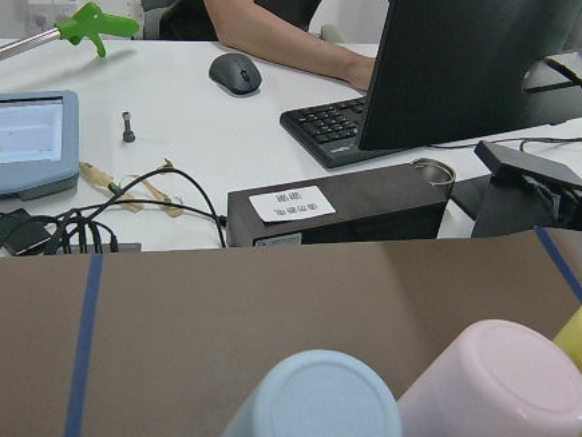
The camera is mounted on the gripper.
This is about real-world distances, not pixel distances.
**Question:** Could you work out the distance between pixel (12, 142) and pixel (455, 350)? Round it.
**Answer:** 66 cm

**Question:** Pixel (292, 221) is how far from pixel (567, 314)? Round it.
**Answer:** 26 cm

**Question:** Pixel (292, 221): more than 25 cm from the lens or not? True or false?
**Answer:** true

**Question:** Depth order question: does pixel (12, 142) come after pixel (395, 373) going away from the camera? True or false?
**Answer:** true

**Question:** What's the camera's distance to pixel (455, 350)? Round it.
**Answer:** 26 cm

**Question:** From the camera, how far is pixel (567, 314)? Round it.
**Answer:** 51 cm

